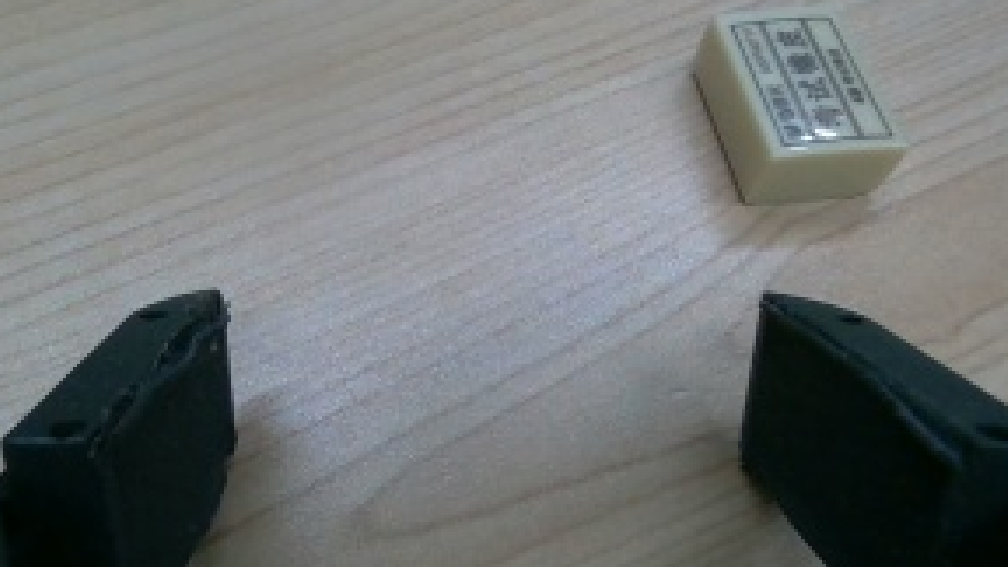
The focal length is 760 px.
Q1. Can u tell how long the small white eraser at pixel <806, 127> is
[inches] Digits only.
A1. 1.3

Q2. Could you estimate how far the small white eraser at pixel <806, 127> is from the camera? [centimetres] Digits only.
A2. 11.7

